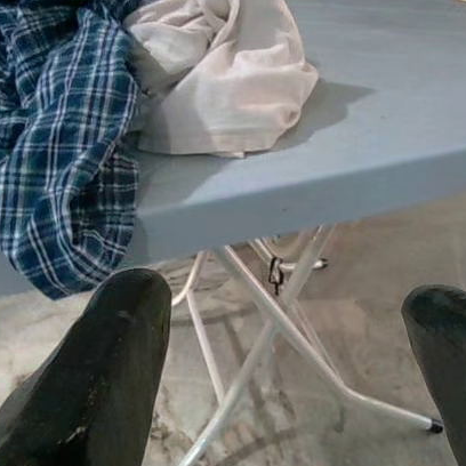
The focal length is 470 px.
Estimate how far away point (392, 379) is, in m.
1.079
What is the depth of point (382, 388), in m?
1.060
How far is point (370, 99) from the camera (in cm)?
42.7
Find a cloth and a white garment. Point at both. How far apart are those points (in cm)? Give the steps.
Cloth: at (57, 104), depth ≈ 28.5 cm
White garment: at (227, 78), depth ≈ 33.9 cm
Difference in the image plane ≈ 10.7 cm
Depth difference = 33.9 − 28.5 = 5.4 cm
Straight-line distance = √(difference in the image plane² + depth difference²) = √(10.7² + 5.4²) = 12.0 cm
